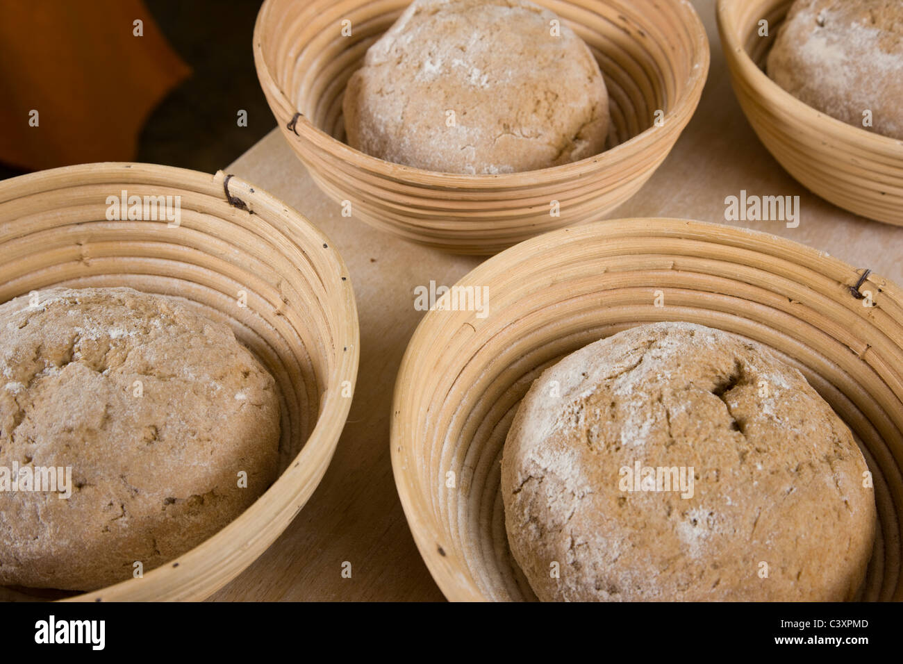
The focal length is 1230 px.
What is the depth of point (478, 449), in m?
0.56
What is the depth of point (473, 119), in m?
0.61
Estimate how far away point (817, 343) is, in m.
0.56
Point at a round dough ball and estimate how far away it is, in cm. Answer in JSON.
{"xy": [669, 515], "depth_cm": 48.3}
